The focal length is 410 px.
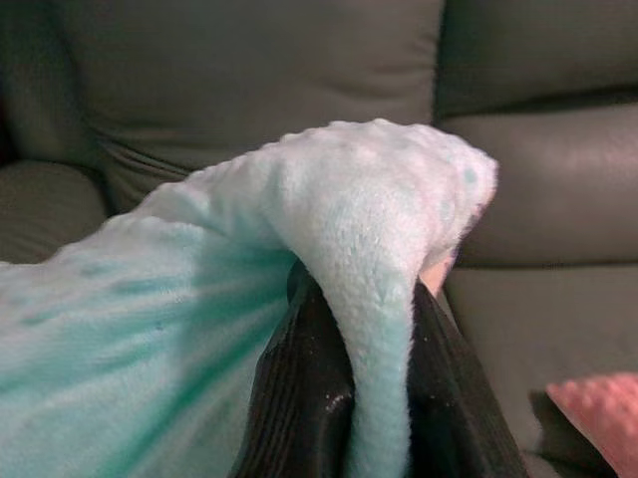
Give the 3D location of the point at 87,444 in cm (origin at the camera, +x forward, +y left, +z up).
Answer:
(8.6, 5.1, -4.4)

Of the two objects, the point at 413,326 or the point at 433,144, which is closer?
the point at 413,326

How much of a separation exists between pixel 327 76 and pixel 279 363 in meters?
0.503

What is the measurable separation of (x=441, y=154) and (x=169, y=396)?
0.101 meters

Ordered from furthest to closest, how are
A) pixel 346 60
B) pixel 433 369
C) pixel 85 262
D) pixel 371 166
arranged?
pixel 346 60
pixel 85 262
pixel 371 166
pixel 433 369

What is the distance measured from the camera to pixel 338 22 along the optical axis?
0.487 meters

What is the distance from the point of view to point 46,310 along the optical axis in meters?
0.109

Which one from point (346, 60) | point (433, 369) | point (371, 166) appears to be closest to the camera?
point (433, 369)

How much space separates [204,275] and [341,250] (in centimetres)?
5.7

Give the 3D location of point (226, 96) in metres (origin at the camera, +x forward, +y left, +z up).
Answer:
(0.510, 0.124, 0.181)

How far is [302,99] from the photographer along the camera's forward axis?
0.519 m

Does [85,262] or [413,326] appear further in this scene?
[85,262]

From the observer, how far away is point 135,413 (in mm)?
90

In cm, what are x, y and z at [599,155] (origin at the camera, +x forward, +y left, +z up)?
(61.1, -41.4, 12.5)

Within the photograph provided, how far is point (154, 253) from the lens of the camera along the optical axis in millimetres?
117

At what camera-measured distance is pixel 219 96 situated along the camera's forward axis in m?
0.511

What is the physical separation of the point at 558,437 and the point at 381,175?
19.14 inches

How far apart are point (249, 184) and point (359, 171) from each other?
0.038 meters

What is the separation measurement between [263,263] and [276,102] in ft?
1.475

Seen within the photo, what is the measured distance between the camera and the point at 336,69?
0.510 m

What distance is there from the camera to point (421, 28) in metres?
0.530

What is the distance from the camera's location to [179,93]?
512 millimetres

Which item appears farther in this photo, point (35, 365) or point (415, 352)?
point (35, 365)
